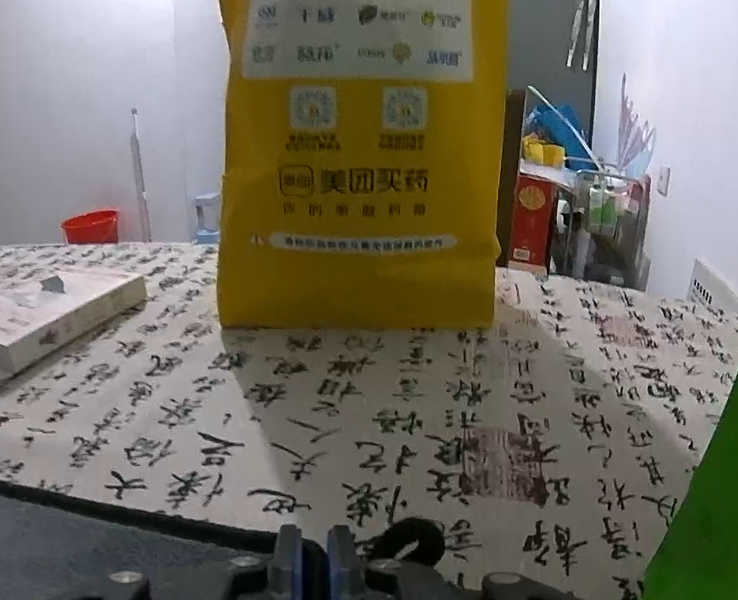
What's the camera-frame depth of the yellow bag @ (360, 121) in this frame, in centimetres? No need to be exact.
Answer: Around 28 centimetres.
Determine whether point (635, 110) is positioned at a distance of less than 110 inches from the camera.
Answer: yes
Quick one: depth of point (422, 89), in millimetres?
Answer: Estimated at 272 millimetres.
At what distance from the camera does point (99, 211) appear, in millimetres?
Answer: It's roughly 2730 millimetres from the lens.
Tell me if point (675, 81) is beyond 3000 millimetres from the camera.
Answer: no
